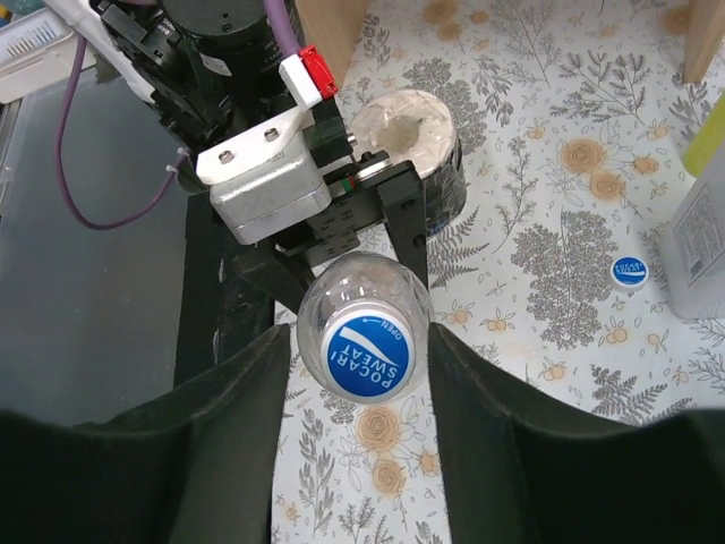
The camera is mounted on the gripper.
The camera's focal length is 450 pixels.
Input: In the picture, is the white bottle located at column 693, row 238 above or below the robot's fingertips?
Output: Above.
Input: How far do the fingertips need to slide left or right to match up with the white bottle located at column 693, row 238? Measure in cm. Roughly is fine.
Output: Right: 23 centimetres.
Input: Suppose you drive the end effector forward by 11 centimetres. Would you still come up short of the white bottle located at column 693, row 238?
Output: Yes.
